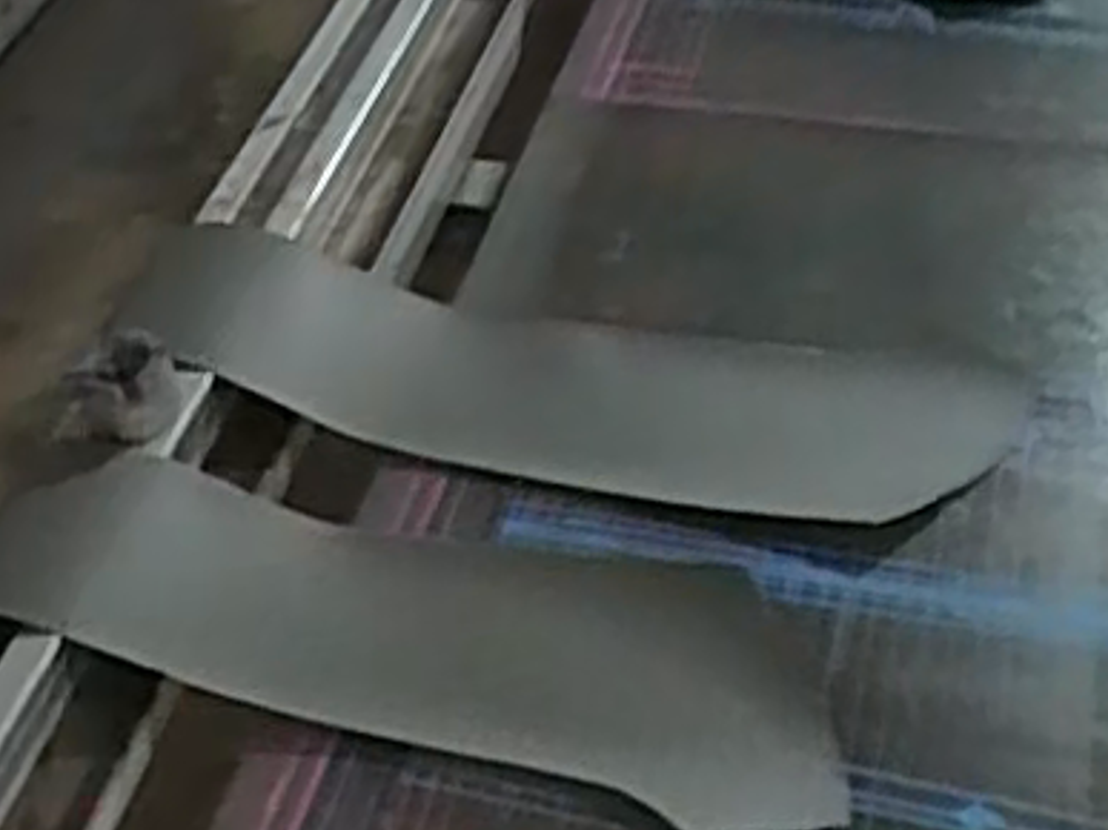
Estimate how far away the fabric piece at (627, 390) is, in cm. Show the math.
Opposite edges: (124, 305), (990, 469)
Physical size: about 37.5 cm
Apparent size = sqrt((990 - 124)^2 + (469 - 305)^2) = 881 px
Focal length: about 1740 px
Distance = focal length * physical size / apparent size = 1740 * 37.5 / 881 = 74.1 cm
